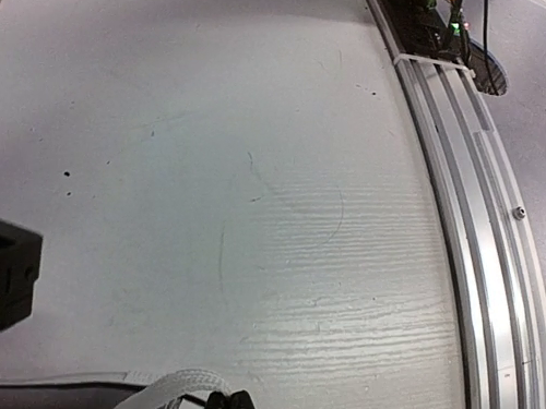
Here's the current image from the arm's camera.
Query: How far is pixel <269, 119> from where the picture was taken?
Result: The depth is 28.4 centimeters.
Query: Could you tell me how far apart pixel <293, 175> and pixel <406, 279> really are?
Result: Close to 11.0 centimeters.
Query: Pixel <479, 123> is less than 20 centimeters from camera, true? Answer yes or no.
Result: no
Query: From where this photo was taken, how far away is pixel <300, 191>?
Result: Around 26.1 centimeters.
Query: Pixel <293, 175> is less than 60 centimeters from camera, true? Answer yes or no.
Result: yes
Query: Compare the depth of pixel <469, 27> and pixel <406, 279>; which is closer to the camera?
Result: It's pixel <406, 279>.
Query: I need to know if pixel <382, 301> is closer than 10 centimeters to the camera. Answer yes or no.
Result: no
